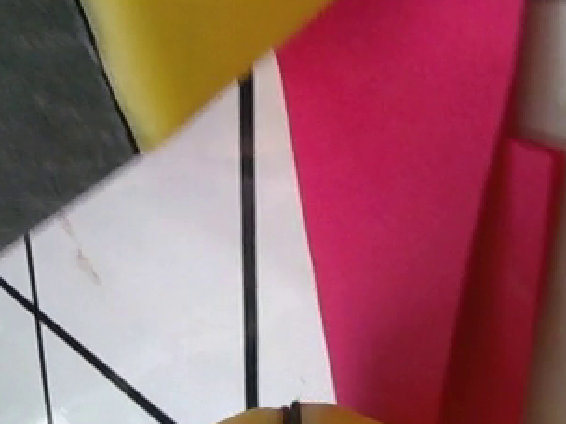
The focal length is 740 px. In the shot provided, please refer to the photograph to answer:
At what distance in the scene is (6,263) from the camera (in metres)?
0.229

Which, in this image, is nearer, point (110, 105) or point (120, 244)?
point (110, 105)

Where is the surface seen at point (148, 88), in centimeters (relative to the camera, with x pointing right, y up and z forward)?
(-1.3, 1.2, 6.9)

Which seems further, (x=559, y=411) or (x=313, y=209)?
(x=313, y=209)

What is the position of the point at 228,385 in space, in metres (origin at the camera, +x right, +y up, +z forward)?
(-0.011, -0.034, 0.146)

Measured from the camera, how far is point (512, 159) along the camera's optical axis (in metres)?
0.084

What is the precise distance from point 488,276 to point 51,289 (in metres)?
0.146

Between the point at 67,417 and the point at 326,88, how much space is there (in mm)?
156

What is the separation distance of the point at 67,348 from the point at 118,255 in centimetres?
5.2

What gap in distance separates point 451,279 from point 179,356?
8.0cm

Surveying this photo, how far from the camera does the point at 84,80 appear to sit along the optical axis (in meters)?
0.069

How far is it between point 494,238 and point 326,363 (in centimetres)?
4.3

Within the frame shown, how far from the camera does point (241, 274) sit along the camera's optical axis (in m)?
0.133

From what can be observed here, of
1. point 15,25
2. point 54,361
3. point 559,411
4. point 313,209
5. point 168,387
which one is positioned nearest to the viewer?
point 15,25

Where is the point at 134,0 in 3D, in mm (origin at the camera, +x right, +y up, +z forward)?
(-13, 19, 65)

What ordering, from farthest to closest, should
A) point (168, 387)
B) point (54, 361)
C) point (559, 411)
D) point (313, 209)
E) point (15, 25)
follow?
1. point (54, 361)
2. point (168, 387)
3. point (313, 209)
4. point (559, 411)
5. point (15, 25)

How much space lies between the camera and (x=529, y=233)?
0.279ft

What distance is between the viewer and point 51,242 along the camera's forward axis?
197 millimetres

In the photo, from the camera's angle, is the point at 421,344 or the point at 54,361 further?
the point at 54,361

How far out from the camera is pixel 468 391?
0.098m

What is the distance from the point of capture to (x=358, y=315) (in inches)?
4.34

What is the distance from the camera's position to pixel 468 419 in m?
0.100

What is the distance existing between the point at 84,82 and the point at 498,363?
0.199 ft
